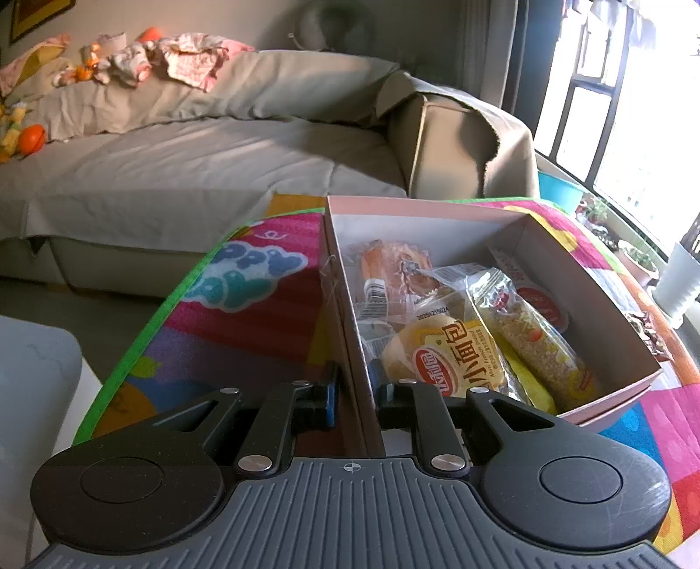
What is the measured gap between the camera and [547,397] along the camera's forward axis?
175 millimetres

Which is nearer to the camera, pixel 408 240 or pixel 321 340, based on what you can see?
pixel 321 340

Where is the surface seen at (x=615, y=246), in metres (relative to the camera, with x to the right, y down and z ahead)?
(1.818, -0.301, 1.718)

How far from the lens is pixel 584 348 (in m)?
0.195

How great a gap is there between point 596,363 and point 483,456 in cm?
18.0

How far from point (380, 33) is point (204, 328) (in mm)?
1348

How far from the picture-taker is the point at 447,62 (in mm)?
1049

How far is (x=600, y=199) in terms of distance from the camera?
2.049m

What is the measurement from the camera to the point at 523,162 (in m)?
0.602

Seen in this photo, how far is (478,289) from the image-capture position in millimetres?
207

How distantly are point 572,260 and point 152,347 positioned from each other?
31.2 cm

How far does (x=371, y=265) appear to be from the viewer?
0.231m

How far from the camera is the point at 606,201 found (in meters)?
2.032

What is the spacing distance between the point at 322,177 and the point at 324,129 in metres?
0.394

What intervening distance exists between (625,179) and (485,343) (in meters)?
2.896

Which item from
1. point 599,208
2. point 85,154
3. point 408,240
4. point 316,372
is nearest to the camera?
point 316,372

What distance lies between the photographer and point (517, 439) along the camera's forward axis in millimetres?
63

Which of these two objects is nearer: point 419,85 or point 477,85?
point 419,85

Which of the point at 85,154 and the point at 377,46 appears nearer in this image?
the point at 85,154

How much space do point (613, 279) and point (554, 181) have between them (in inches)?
41.12

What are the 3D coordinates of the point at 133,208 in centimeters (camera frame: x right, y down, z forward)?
(-52.6, -19.4, 64.2)

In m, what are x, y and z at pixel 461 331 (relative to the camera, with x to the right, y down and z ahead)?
(0.059, 0.022, 0.171)

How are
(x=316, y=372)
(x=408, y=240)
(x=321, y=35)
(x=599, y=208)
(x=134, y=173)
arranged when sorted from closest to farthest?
(x=316, y=372) < (x=408, y=240) < (x=134, y=173) < (x=321, y=35) < (x=599, y=208)
